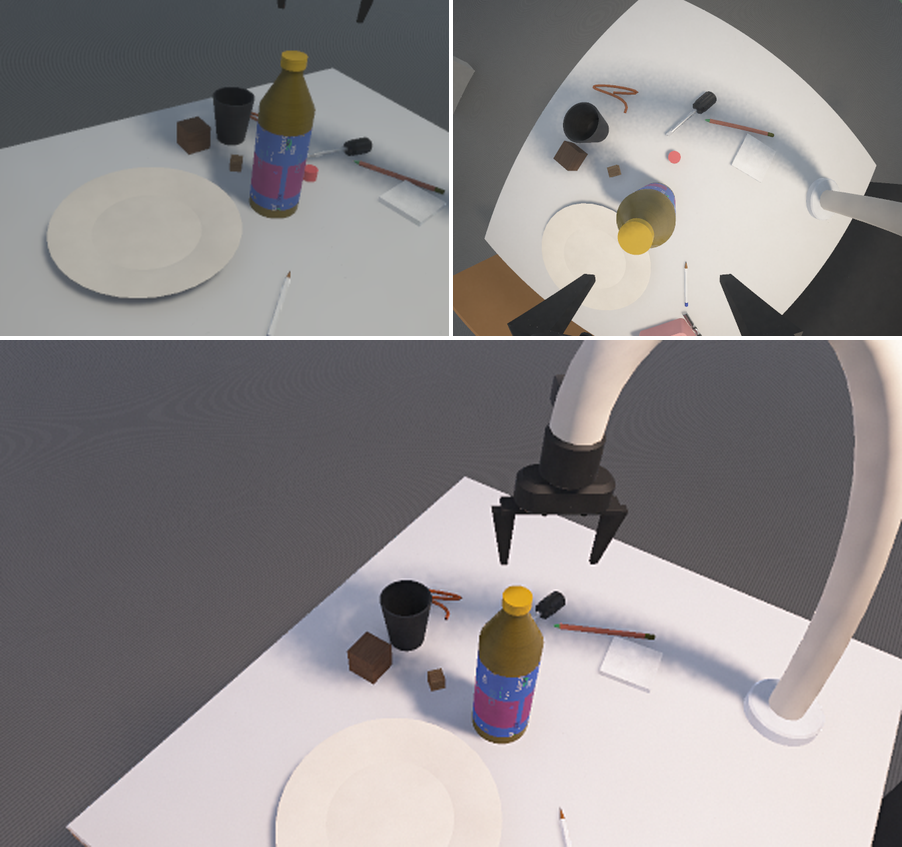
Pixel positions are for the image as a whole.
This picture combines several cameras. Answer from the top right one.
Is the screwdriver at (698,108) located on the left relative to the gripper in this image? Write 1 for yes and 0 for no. 0
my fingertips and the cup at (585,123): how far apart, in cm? Around 33.6 cm, I'd say.
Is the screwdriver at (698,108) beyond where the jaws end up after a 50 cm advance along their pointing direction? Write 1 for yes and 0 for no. 0
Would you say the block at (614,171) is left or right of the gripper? Hmm, left.
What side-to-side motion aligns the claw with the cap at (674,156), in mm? Looks like 15 mm right.
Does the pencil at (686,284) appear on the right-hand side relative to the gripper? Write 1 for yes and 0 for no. 1
